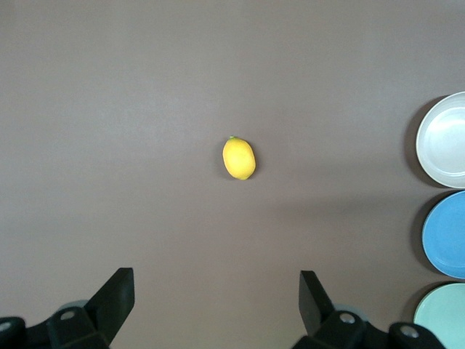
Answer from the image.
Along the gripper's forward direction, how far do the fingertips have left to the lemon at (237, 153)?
about 16 in
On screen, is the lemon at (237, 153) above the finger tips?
yep
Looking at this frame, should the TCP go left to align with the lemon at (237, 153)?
nope
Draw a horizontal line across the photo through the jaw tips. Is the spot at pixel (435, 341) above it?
nope
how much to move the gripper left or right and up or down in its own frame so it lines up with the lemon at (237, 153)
right: 1 in and up: 3 in
